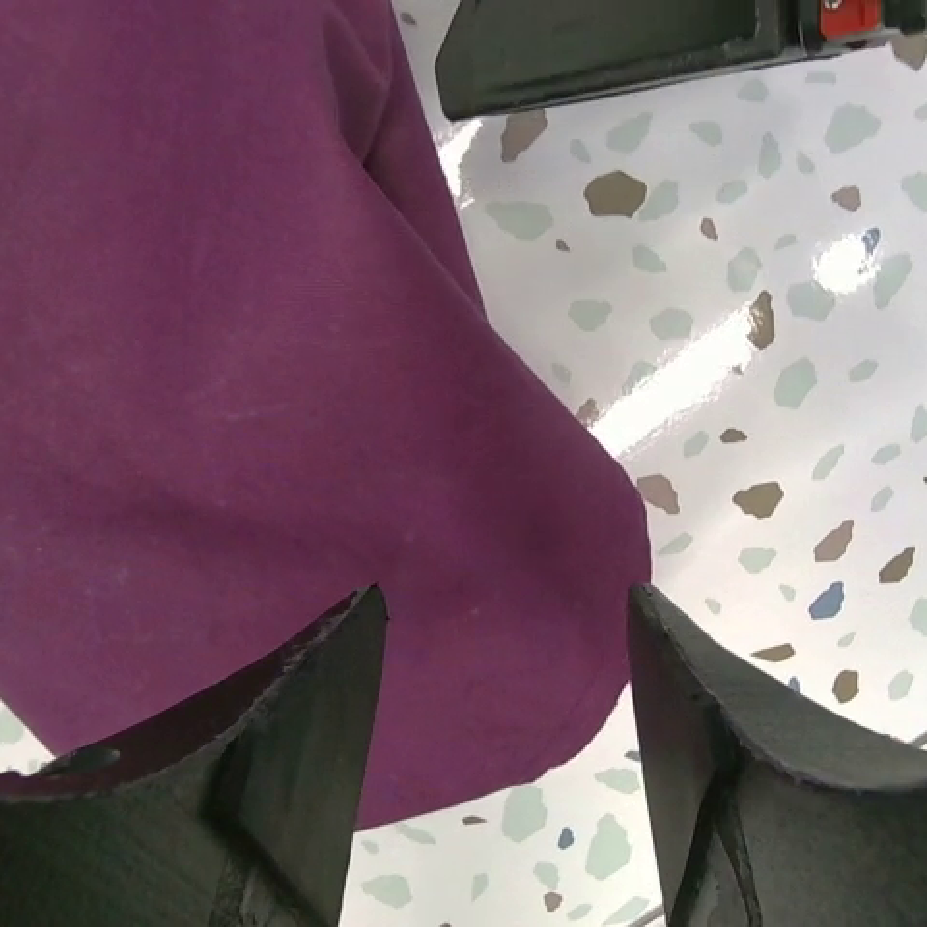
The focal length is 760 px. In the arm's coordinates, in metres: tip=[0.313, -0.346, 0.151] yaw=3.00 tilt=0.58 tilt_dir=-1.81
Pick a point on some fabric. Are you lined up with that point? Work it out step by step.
Fabric: at (224, 400)
Where the gripper would land: (501, 502)
Error right in the picture ≈ -0.070 m
Error up in the picture ≈ 0.028 m
Picture right, in the arm's axes = (cos(yaw), sin(yaw)) = (cos(3.00), sin(3.00)) = (-0.990, 0.141)
Picture up, in the arm's axes = (-sin(yaw), cos(yaw)) = (-0.141, -0.990)
Move = error right × picture right + error up × picture up = -0.070 × (-0.990, 0.141) + 0.028 × (-0.141, -0.990) = (0.065, -0.038) m
Target = tip + move = (0.313, -0.346) + (0.065, -0.038) = (0.378, -0.384) m
Length of the move = √(0.065² + (-0.038)²) = 0.075 m
Lined up (within 0.02 m)? 0.075 ≥ 0.02, so no
